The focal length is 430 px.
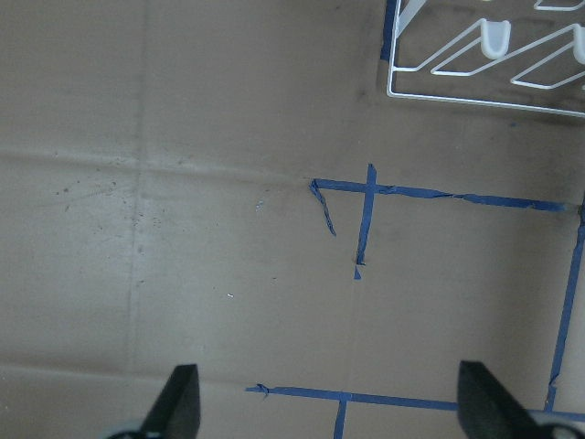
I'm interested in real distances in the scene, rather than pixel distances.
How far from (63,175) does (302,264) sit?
0.28m

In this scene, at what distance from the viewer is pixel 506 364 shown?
48.9cm

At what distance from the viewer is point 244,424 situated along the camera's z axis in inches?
19.59

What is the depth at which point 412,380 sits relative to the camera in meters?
0.49

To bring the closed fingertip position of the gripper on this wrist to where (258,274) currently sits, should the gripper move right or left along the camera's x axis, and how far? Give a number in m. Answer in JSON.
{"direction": "left", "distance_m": 0.052}

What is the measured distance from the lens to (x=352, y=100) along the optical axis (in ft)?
1.49

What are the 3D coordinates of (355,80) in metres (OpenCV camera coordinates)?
(0.064, -0.148, 0.451)

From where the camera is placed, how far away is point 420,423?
498mm

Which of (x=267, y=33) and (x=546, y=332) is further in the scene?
(x=546, y=332)

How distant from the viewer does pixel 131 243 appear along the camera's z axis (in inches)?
18.55

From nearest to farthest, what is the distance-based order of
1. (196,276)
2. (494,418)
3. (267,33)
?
(494,418) → (267,33) → (196,276)

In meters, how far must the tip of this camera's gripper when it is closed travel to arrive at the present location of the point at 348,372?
0.35

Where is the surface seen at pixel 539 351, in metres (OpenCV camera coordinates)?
(0.282, 0.152, 0.488)

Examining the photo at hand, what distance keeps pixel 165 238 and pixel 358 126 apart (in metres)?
0.24

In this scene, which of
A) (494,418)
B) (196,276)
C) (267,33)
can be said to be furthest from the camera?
(196,276)

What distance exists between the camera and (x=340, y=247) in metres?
0.47

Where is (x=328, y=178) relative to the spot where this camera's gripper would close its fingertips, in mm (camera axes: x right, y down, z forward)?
(25, -102, 304)

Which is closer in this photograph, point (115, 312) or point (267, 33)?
point (267, 33)

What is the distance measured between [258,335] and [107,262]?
18.8cm

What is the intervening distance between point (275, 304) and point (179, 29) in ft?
1.02

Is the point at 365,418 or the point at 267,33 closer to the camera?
the point at 267,33

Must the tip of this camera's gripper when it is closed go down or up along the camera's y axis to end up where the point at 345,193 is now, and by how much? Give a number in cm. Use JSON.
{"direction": "up", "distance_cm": 8.6}

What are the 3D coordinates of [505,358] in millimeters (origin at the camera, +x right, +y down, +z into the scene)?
(243, 159, 488)

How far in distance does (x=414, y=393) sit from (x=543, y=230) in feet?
0.77

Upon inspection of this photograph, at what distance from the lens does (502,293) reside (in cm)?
47.9

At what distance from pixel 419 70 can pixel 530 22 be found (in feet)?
0.42

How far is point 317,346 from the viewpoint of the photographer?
48.6cm
